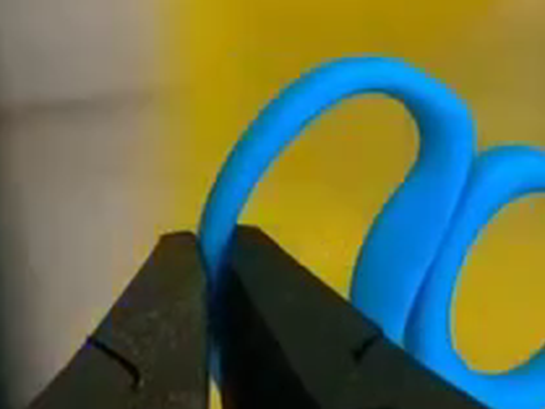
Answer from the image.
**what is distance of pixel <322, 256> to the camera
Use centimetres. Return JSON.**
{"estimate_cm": 19.6}

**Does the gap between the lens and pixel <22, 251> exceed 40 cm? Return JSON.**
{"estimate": false}

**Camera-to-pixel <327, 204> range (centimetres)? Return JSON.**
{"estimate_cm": 19.1}

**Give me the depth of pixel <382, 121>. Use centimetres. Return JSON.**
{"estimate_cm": 18.1}

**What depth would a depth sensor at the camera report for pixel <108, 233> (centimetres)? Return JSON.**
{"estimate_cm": 19.1}

